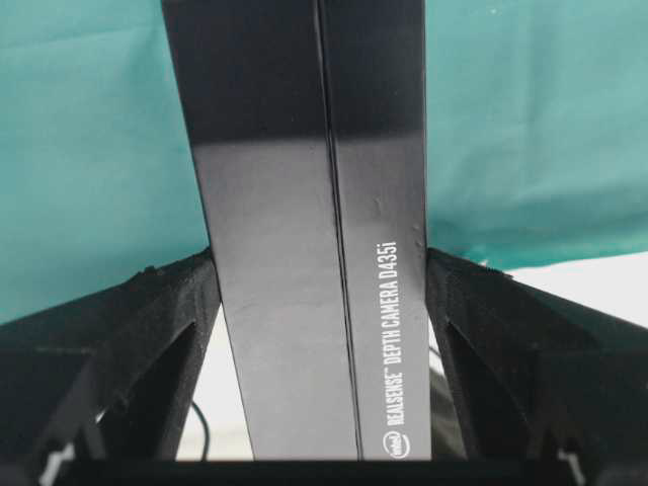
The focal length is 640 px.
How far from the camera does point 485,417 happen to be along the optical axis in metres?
0.126

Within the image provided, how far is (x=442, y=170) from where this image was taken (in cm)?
51.5

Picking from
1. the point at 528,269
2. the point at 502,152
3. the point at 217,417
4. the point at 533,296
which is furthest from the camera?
the point at 217,417

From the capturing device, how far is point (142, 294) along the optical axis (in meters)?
0.124

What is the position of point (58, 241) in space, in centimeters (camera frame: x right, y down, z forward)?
(-20.7, 0.3, 52.3)

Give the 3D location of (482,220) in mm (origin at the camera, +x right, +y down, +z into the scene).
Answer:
(143, -15, 545)

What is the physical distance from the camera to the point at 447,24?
457 millimetres

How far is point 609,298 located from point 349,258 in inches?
20.75

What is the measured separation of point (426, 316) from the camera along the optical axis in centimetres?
16.0

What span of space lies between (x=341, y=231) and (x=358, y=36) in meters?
0.044

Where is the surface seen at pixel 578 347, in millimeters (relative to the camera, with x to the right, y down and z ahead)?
(38, 16, 93)

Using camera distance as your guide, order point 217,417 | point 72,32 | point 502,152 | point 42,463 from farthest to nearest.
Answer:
point 217,417 → point 502,152 → point 72,32 → point 42,463

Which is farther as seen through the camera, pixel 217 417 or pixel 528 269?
pixel 217 417

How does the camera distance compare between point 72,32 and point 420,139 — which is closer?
point 420,139

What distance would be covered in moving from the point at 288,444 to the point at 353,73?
0.103 m

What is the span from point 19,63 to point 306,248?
376 mm

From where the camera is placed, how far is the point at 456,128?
0.498 metres

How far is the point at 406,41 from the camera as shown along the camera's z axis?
0.132 metres

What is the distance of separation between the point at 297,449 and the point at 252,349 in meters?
0.035

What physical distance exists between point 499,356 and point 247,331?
74mm

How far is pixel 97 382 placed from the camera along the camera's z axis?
9.7 cm

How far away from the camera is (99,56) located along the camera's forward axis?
17.57 inches
